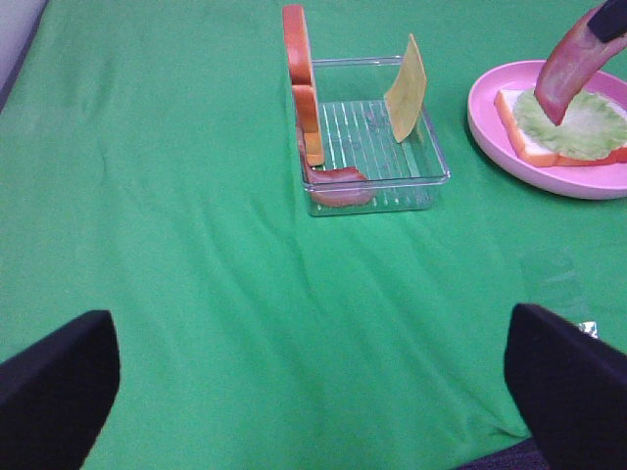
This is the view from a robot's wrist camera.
1. Estimate how far from the lens the green cloth at (196, 294) is. Give it in millimeters. Number only.
405
2. depth from camera for the spot at pixel (224, 98)
Give it in millimeters. Number only.
574
3. How far away does the spot at pixel (341, 79) sit from the point where this was shot? Give it in millimeters. Number only.
565
4. The spot at pixel (495, 239) is how far from the camera? Give it in millimeters. Number only.
446
5. Please compare the spot at pixel (221, 135) and the spot at pixel (243, 338) and say which is nearer to the camera.
spot at pixel (243, 338)
6. Work out how far the spot at pixel (201, 125) is from the camera's viewpoint. Give it in millimeters. Number only.
541
